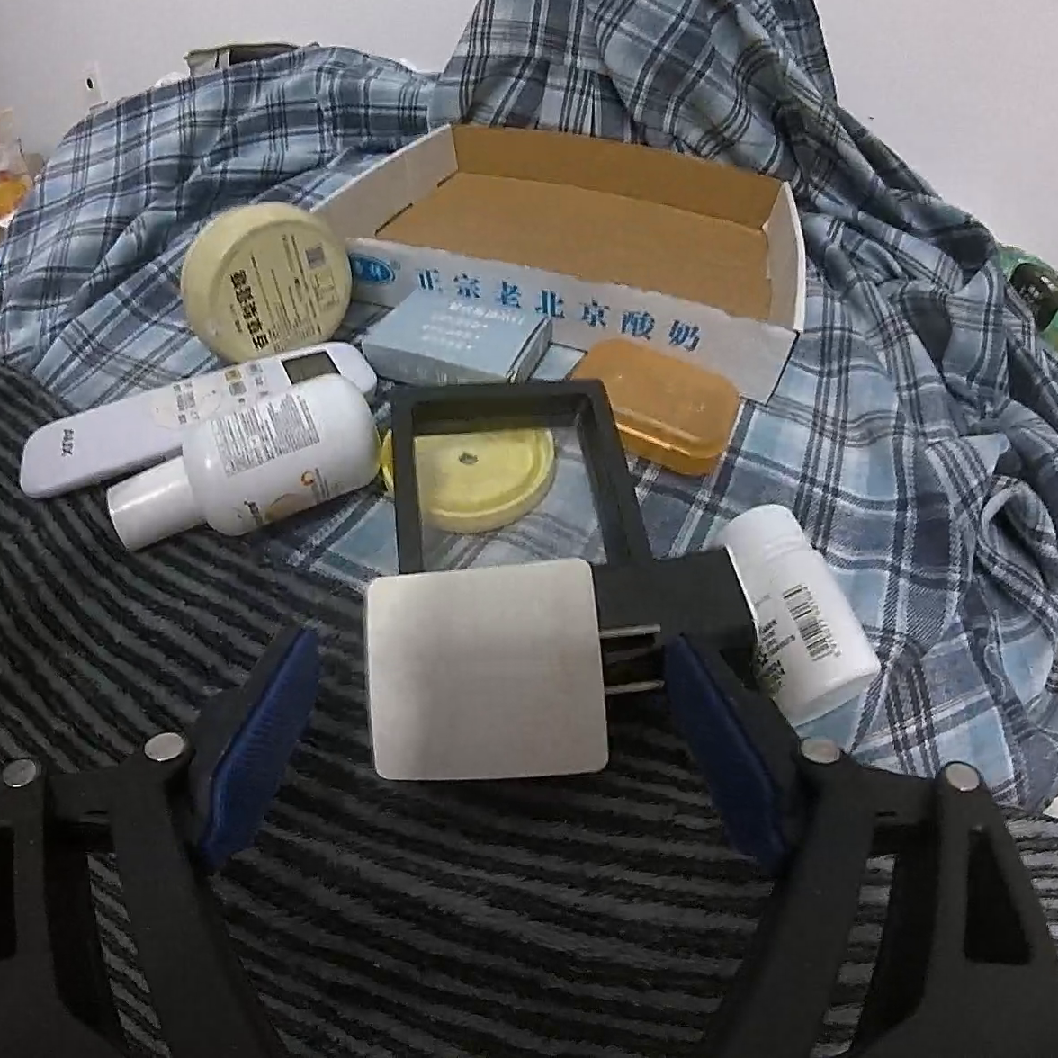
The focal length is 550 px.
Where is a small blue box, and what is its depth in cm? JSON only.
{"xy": [431, 341], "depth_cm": 21.0}
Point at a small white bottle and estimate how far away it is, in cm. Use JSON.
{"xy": [306, 446], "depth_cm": 15.8}
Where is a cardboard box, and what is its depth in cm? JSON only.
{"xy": [670, 251], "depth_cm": 28.7}
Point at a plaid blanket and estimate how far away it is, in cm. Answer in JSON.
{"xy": [885, 414], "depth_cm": 18.5}
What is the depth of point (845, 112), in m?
0.225
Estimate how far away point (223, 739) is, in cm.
7.0
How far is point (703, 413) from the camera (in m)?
0.185
